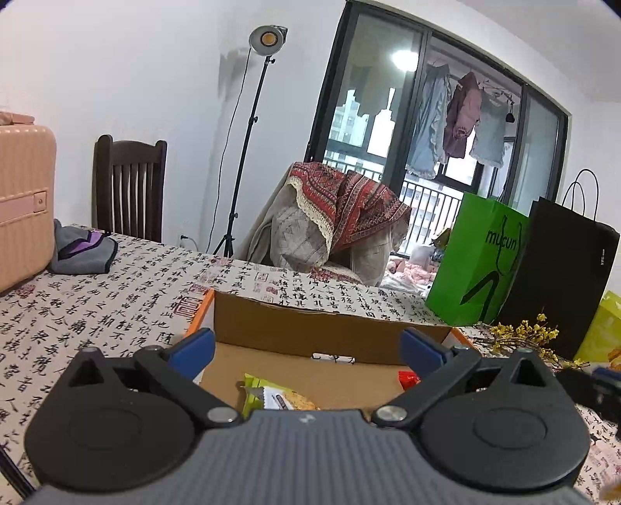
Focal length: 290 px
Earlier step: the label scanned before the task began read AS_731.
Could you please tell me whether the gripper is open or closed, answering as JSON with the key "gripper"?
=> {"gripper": "open"}
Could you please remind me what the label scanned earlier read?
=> It read AS_731
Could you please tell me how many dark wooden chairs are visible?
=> There is one dark wooden chair visible.
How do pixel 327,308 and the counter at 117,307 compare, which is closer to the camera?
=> the counter at 117,307
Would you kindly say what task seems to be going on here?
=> Moving packets into or out of a box
